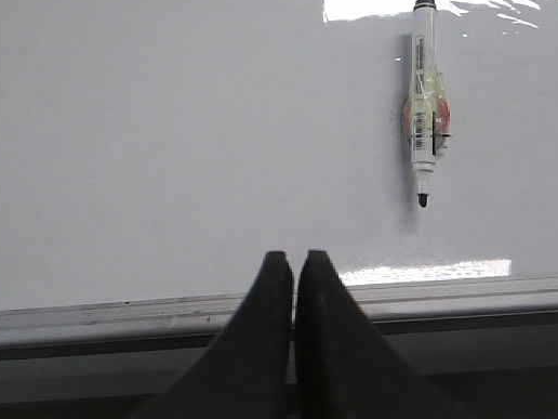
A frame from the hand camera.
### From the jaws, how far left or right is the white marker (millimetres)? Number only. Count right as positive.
83

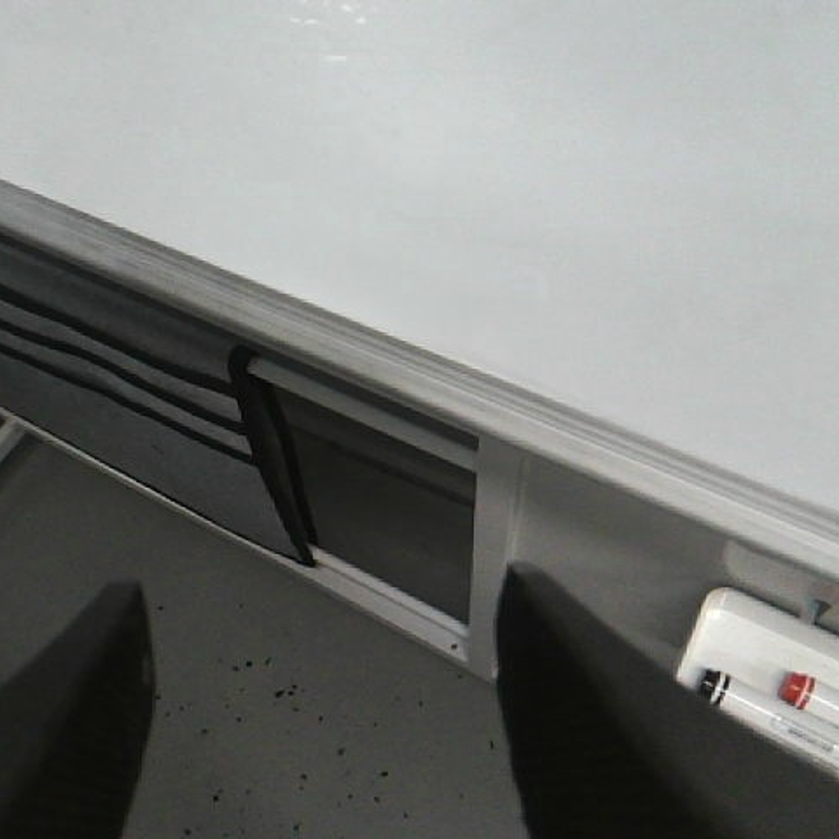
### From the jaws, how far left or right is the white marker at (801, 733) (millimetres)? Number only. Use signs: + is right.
196

